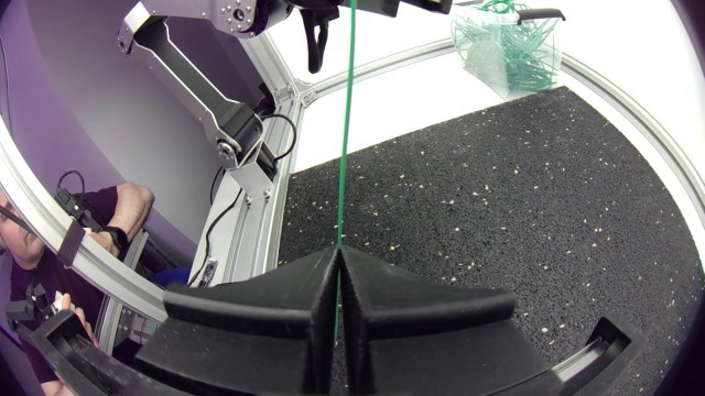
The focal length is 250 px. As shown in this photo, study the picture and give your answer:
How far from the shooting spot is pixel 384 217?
1.018ft

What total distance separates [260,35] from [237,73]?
84.26 inches

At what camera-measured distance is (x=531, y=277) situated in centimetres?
18.0

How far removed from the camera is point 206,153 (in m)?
1.716

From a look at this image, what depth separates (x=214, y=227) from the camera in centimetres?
47.6

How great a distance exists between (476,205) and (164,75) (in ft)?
1.546

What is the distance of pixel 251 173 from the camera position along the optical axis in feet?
1.292

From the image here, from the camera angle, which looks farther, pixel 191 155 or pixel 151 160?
pixel 191 155

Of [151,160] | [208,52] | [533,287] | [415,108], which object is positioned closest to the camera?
[533,287]

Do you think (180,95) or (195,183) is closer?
(180,95)

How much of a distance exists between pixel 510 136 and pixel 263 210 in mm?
400

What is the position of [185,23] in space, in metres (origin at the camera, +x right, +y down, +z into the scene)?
(-1.453, -1.508, 1.620)

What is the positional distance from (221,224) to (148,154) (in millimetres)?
1199

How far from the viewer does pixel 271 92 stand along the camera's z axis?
691 millimetres

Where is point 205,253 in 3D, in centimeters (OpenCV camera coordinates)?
(-26.5, 13.2, 42.3)

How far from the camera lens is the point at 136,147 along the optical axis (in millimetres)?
1089

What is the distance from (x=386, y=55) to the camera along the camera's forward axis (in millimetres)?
663
